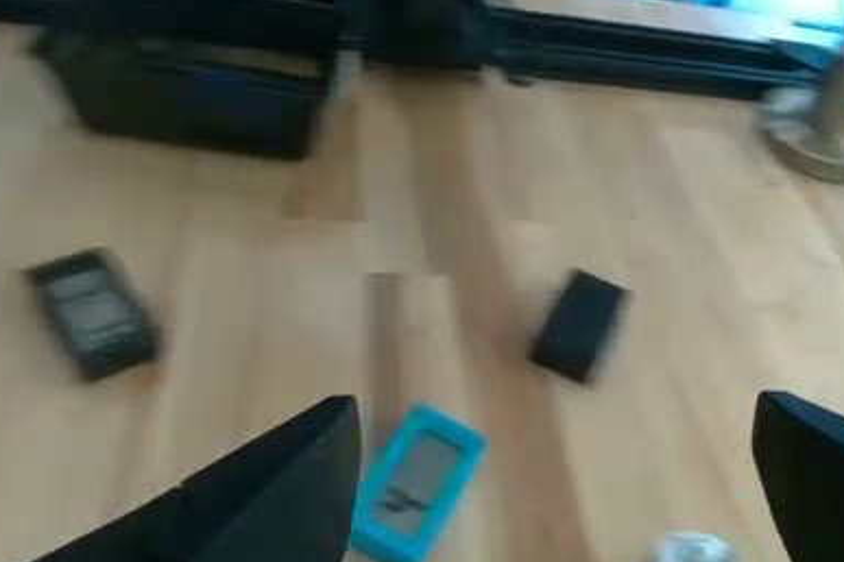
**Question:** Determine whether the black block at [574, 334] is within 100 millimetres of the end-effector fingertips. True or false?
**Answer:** False

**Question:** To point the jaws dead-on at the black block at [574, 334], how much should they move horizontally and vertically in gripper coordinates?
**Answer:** Right 23 millimetres, down 85 millimetres

